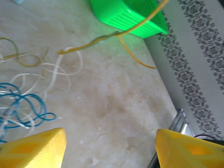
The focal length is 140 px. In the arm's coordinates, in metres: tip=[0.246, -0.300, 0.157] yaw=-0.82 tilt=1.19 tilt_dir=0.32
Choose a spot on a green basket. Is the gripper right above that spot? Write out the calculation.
Green basket: at (129, 14)
Spot straight below the gripper: (33, 150)
Offset right in the image ≈ 0.118 m
Offset up in the image ≈ 0.334 m
Image right, in the arm's axes = (cos(yaw), sin(yaw)) = (cos(-0.82), sin(-0.82)) = (0.682, -0.731)
Image up, in the arm's axes = (-sin(yaw), cos(yaw)) = (0.731, 0.682)
Move = offset right × image right + offset up × image up = 0.118 × (0.682, -0.731) + 0.334 × (0.731, 0.682) = (0.325, 0.142) m
Target = tip + move = (0.246, -0.300) + (0.325, 0.142) = (0.571, -0.158) m
Length of the move = √(0.325² + 0.142²) = 0.355 m
Lined up (within 0.02 m)? 0.355 ≥ 0.02, so no
